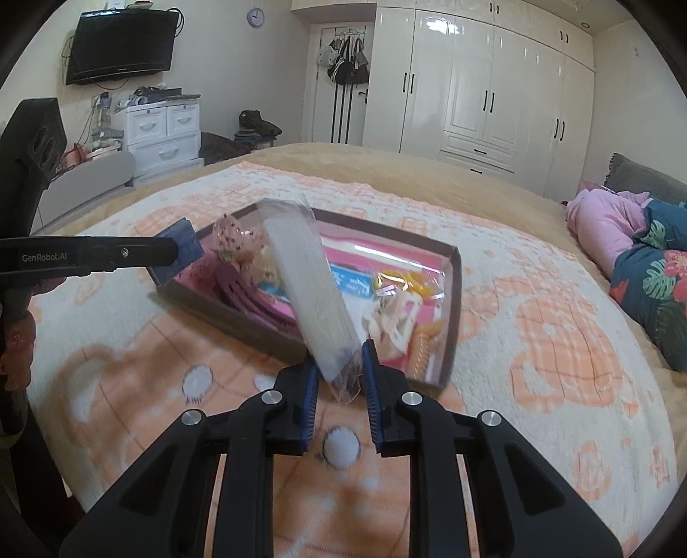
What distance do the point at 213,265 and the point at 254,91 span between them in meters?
2.678

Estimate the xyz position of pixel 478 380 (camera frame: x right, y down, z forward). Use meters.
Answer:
(0.118, 0.084, 0.193)

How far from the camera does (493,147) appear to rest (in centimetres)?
199.0

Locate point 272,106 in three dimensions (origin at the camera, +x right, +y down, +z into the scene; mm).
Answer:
(-749, -1931, 2357)

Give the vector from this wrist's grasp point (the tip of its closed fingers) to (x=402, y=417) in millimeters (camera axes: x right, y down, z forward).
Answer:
(18, 5, -57)

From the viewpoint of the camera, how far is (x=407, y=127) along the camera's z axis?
2223 millimetres

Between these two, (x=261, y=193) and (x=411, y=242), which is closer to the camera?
(x=411, y=242)

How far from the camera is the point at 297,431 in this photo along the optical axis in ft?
0.218

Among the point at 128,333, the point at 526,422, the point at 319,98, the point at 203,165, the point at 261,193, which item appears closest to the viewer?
the point at 526,422

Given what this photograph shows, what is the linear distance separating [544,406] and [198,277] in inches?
14.30

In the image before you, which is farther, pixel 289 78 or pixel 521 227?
pixel 289 78

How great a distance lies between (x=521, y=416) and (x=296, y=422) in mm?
195

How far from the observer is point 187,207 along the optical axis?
43.9 centimetres

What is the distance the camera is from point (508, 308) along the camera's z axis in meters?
0.277

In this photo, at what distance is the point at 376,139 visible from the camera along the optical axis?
7.848 ft

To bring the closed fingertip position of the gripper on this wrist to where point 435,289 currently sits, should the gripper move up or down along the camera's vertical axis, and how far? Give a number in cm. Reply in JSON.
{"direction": "up", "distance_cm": 2.9}

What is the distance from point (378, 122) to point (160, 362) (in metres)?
2.751

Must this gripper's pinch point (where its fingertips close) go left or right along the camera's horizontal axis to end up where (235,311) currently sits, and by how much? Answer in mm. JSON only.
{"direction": "left", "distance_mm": 81}

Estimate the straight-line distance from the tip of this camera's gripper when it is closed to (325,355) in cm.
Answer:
3.1

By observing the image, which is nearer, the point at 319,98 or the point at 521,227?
the point at 521,227

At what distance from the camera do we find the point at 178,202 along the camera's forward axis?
461 mm

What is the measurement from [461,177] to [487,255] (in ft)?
2.993

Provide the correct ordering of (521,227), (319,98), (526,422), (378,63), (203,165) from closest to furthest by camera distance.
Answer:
(526,422)
(521,227)
(203,165)
(378,63)
(319,98)

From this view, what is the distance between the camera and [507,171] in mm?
2045

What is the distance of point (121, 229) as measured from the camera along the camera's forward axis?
1.166 feet

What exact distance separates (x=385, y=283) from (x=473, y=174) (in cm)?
136.8

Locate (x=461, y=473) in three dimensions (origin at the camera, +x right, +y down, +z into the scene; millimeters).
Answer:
(75, 119, 119)
